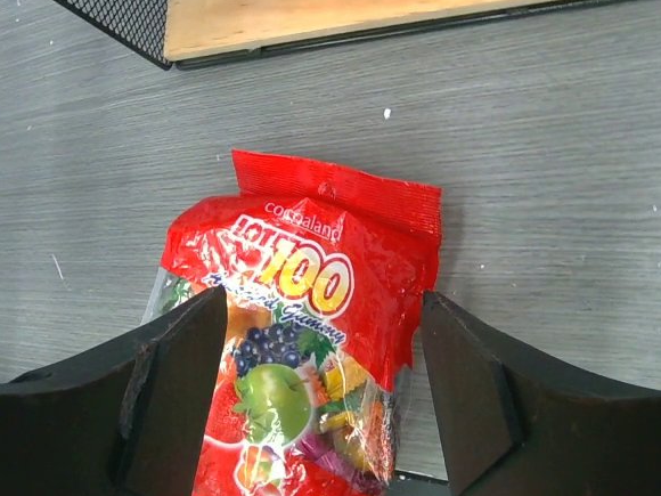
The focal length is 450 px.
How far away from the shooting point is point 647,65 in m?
0.196

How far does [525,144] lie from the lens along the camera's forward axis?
21.5cm

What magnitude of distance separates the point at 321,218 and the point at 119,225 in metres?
0.189

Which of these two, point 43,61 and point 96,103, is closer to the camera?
point 96,103

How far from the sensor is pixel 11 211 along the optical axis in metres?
0.376

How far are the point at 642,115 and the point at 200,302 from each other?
0.202 metres

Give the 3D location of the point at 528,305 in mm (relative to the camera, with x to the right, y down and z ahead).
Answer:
(93, 27, 210)

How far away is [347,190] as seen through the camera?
0.206 metres

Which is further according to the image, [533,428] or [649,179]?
[649,179]

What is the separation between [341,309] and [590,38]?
17.1 centimetres

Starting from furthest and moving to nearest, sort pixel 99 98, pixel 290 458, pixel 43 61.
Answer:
pixel 43 61 > pixel 99 98 > pixel 290 458

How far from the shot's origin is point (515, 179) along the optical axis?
0.216m

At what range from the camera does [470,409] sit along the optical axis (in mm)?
98

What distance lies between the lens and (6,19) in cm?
39.5

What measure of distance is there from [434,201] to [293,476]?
0.424 ft

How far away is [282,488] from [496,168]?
0.178 m

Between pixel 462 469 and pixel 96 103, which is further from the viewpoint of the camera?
pixel 96 103

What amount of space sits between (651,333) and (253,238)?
0.181 meters

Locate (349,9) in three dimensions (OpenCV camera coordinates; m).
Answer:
(0.010, -0.129, 0.241)

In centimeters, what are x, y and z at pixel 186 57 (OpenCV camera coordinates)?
(-9.5, -12.5, 29.2)

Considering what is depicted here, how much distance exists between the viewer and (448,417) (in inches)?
4.58

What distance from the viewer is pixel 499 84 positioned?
221 mm

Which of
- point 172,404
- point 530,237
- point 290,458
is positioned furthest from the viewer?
point 530,237
